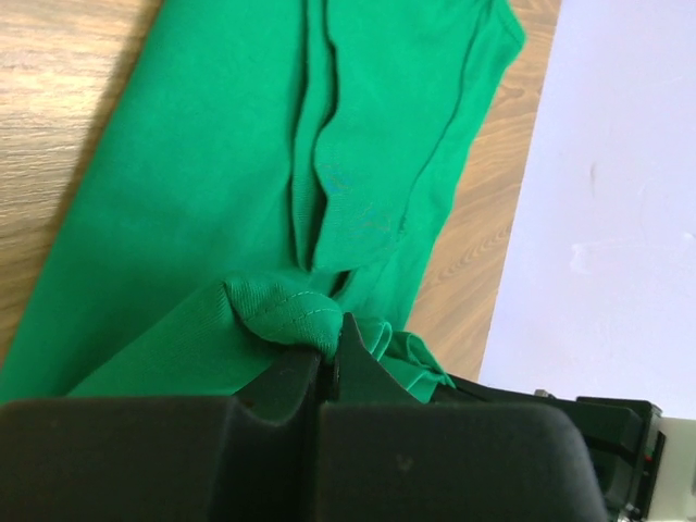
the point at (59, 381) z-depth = 139 mm
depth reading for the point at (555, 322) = 604 mm
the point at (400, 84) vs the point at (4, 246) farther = The point at (400, 84)
